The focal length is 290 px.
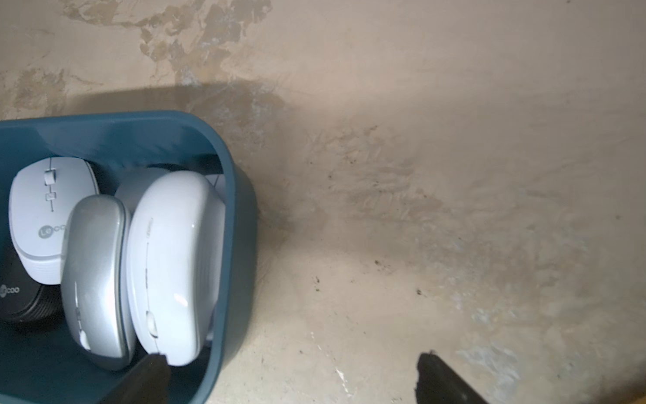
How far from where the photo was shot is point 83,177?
21.4 centimetres

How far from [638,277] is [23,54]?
538 mm

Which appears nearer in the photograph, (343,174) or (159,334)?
(159,334)

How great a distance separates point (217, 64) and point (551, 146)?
0.244 meters

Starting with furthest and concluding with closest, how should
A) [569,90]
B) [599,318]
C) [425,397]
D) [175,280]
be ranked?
[569,90] > [599,318] > [175,280] > [425,397]

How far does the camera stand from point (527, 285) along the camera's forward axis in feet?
0.598

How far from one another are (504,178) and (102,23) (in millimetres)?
372

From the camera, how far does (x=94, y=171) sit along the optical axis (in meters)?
0.238

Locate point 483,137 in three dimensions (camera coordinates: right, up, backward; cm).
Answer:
(10.0, 3.8, -19.9)

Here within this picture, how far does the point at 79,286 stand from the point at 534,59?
324mm

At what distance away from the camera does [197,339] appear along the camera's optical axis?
15.9cm

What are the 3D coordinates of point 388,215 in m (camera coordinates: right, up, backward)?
(0.042, -0.008, -0.200)

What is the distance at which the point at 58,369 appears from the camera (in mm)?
184

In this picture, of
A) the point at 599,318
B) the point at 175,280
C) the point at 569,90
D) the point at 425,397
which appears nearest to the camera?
the point at 425,397

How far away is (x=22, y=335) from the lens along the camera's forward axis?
21.7 centimetres

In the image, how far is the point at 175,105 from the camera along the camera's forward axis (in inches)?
9.52

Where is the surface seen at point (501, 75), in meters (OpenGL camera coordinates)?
(0.113, 0.076, -0.204)

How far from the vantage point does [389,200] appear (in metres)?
0.202

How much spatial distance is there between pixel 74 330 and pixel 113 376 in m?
0.040

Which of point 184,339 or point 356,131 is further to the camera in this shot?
point 356,131

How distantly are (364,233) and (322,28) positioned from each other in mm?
151

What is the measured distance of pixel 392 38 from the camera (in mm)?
220

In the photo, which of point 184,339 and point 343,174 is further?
point 343,174
